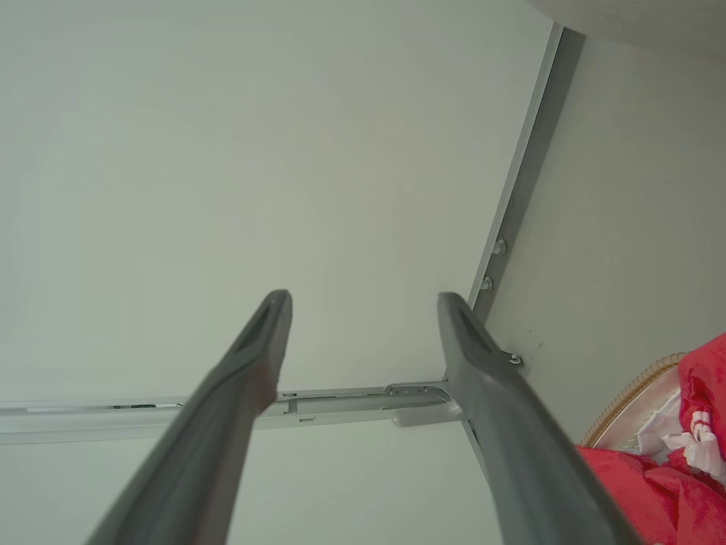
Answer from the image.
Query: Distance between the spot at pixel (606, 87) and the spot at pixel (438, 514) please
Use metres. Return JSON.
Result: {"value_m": 0.785}
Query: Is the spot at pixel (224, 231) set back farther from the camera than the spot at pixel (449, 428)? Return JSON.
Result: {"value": false}
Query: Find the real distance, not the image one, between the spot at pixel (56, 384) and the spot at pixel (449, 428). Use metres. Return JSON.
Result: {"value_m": 0.883}
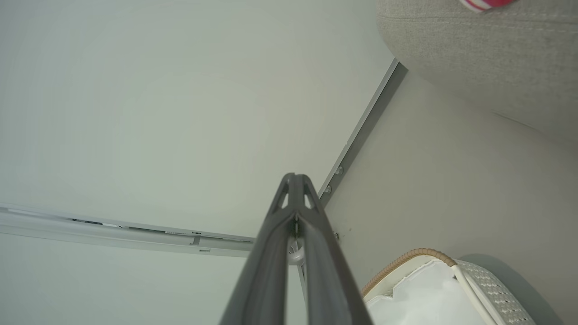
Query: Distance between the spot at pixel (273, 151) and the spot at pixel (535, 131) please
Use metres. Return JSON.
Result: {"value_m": 0.604}
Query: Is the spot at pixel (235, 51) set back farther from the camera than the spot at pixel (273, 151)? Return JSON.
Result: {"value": false}
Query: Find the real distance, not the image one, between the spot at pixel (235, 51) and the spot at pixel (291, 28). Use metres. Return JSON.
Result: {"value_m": 0.153}
